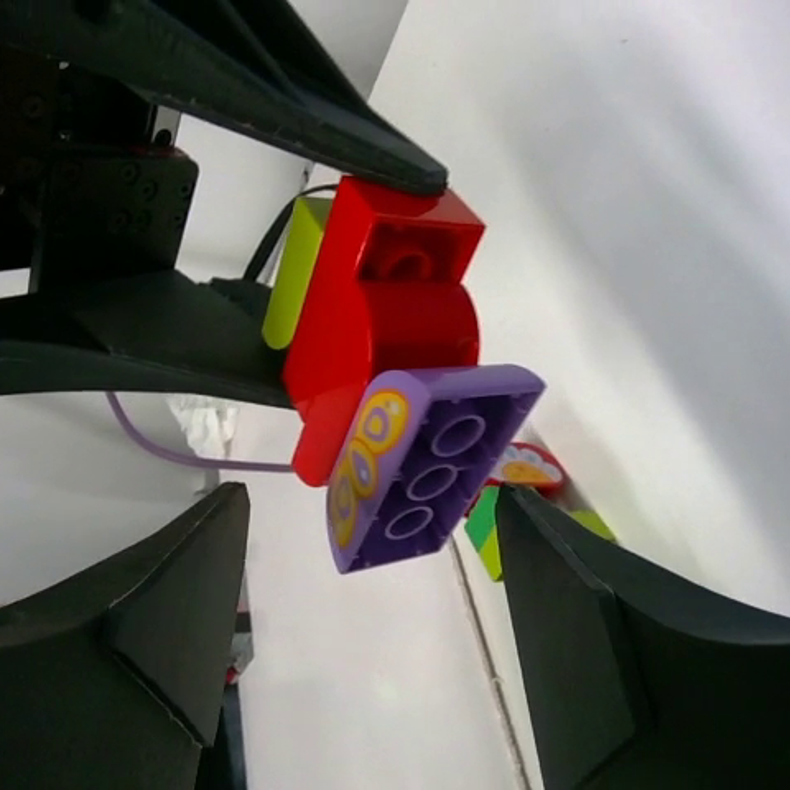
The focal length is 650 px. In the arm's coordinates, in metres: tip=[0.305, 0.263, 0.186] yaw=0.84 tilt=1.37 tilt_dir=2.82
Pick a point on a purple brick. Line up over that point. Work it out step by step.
Purple brick: pixel (422, 463)
Spot straight below the gripper: (371, 497)
Offset right in the image ≈ 0.007 m
Offset up in the image ≈ 0.007 m
Image right, in the arm's axes = (cos(yaw), sin(yaw)) = (cos(0.84), sin(0.84)) = (0.667, 0.745)
Image up, in the arm's axes = (-sin(yaw), cos(yaw)) = (-0.745, 0.667)
Move = offset right × image right + offset up × image up = 0.007 × (0.667, 0.745) + 0.007 × (-0.745, 0.667) = (-0.001, 0.010) m
Goal = tip + move = (0.305, 0.263) + (-0.001, 0.010) = (0.304, 0.273) m
Length of the move = √((-0.001)² + 0.010²) = 0.010 m
Lined up to begin with (within 0.02 m)? 0.010 < 0.02, so yes
